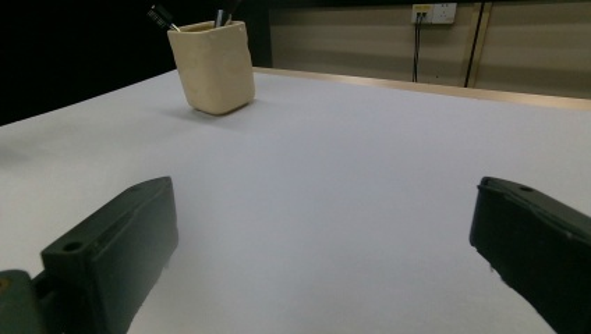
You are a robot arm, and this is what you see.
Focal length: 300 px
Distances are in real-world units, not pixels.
> Distance from pixel <266, 114> to pixel <520, 91>? Round it.
134cm.
> For the log: distance between pixel <314, 312> and pixel <442, 132>? Round it.
24cm.
> Depth estimate for pixel <520, 91>, please. Round it.
127cm.
